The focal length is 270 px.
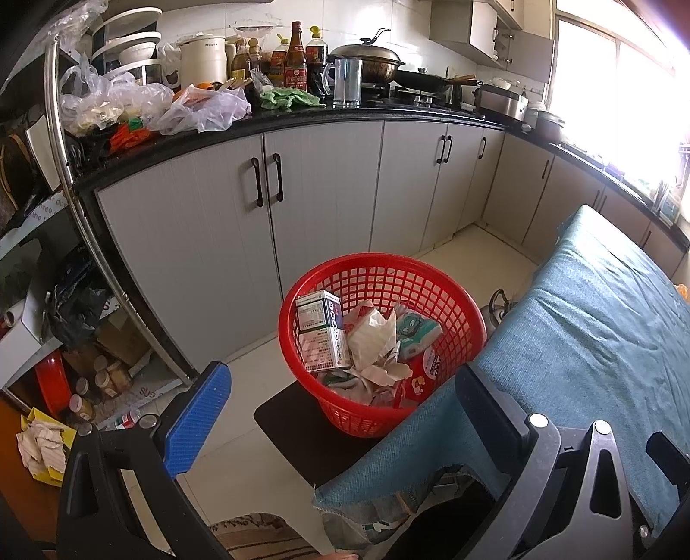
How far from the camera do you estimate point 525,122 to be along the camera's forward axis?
51.66 inches

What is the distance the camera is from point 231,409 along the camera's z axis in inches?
30.03

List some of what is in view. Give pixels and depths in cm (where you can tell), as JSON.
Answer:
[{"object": "red mesh basket", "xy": [457, 302]}, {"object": "kettle", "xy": [496, 306], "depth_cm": 93.4}, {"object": "metal rack", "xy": [78, 207]}]

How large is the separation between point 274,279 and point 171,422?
0.758m

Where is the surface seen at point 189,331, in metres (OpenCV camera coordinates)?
(-0.456, 0.133, 0.688)

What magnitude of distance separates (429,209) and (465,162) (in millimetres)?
338

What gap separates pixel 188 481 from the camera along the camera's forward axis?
0.555m

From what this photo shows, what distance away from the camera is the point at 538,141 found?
1092mm

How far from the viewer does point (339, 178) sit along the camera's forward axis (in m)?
0.723

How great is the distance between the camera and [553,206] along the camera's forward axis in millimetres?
1182

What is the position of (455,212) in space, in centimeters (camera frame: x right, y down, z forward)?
(62.3, -41.3, 134.3)

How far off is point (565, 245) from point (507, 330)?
0.226 metres

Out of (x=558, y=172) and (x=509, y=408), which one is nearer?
(x=509, y=408)

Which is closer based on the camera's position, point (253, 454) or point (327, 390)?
point (327, 390)

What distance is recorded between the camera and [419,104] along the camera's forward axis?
0.864 metres

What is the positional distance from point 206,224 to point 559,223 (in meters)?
1.774

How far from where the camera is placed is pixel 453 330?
28.8 centimetres

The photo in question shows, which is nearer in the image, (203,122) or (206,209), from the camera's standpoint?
(203,122)
